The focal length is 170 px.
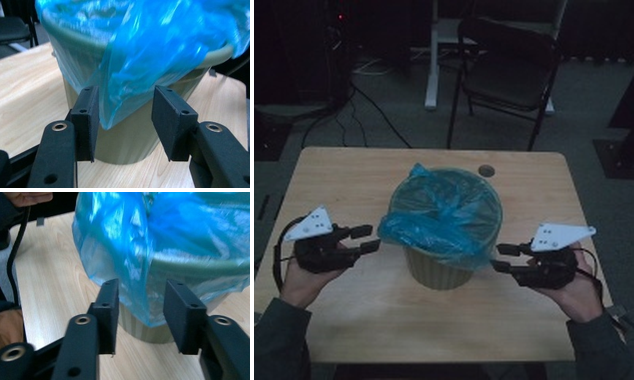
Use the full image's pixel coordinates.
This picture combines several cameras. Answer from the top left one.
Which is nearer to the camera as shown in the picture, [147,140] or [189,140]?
[189,140]

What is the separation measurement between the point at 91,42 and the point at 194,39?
84 millimetres

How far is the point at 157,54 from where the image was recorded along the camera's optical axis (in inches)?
5.20

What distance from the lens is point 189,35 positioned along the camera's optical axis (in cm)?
14.3

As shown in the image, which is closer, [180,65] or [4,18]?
[180,65]

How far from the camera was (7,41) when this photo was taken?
93.1 cm

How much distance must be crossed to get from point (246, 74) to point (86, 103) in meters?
1.404

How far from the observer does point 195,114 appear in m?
0.074

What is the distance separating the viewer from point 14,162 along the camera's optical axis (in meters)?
0.057

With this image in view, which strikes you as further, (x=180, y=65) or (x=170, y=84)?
(x=170, y=84)

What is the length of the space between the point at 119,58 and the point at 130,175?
196 mm

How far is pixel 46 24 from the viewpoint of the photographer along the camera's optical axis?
147mm

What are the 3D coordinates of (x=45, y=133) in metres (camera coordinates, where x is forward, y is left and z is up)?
(0.064, 0.031, -0.015)

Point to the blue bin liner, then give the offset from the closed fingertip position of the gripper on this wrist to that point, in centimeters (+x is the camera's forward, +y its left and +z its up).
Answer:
(164,51), offset (1.9, -3.0, 4.0)

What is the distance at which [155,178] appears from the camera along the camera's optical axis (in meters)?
0.259

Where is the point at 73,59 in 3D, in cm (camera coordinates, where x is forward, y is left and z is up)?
(14.6, 4.5, 3.0)

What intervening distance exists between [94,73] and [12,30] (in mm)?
1126

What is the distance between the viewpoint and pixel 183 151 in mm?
81
